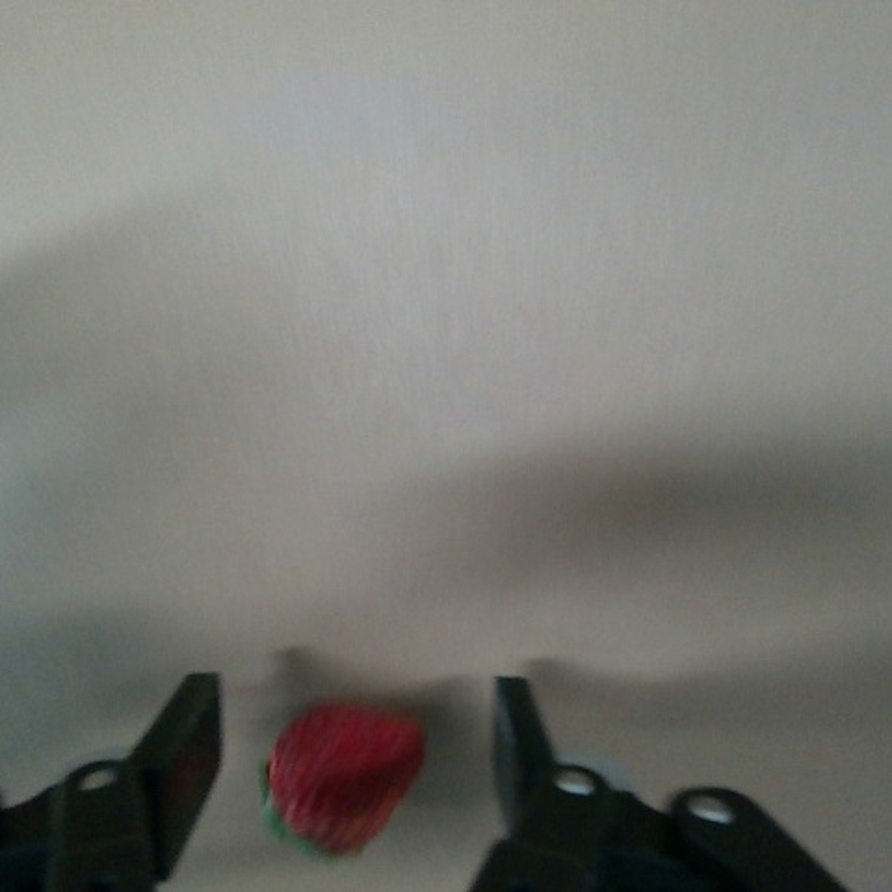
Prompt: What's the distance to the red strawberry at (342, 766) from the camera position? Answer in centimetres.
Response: 16.6 cm

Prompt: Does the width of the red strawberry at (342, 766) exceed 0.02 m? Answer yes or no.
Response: yes

